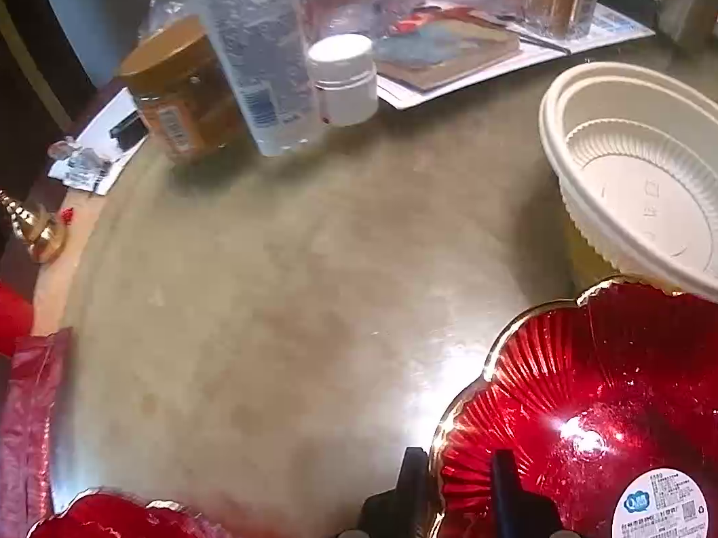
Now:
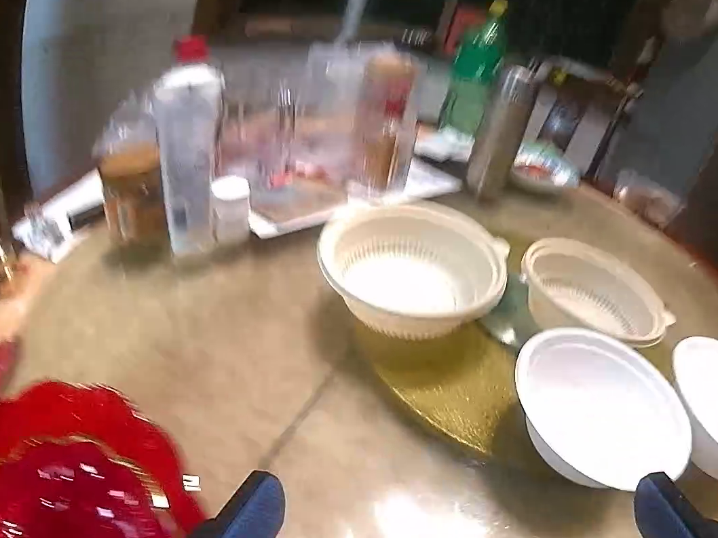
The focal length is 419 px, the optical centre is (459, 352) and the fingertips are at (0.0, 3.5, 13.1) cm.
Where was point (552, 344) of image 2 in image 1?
out of view
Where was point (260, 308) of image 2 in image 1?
[416, 225]
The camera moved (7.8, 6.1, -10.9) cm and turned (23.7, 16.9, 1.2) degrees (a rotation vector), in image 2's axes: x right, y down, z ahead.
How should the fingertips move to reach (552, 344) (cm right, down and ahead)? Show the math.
Same point in image 1: out of view, so can't triangulate
Depth: about 27.6 cm
Right of the camera = (x - centre x) * depth / focal length = (552 - 459) * 27.6 / 419 = 6.1 cm
Down from the camera = (y - centre y) * depth / focal length = (344 - 352) * 27.6 / 419 = -0.5 cm
Offset = (right, down, depth) - fingertips = (6.1, -0.5, 27.6) - (0.0, 3.5, 13.1) = (6.1, -4.0, 14.5) cm
Between the fingers? no
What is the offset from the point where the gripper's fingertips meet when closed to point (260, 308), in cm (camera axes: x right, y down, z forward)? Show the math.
Same point in image 1: (416, 225)
Lens distortion: large, but it mostly cancels out here
Without the rotation = (416, 225) rotated by (-23.7, -16.9, -1.2) degrees = (285, 403)
Shift in y = 403 - 308 = 95 px
Pixels from centre = 403 - 352 = 51 px
Depth = (focal length * move down - pixels from centre * move ahead) / shift = (419 * 6.1 - 51 * (-10.9)) / 95 = (2555.9 - (-555.9)) / 95 = 3111.8 / 95 = 32.8 cm
Right of the camera: about -17.0 cm
Down from the camera: about -3.8 cm
Offset = (right, down, depth) - fingertips = (-17.0, -3.8, 32.8) - (0.0, 3.5, 13.1) = (-17.0, -7.3, 19.7) cm
Between the fingers? no
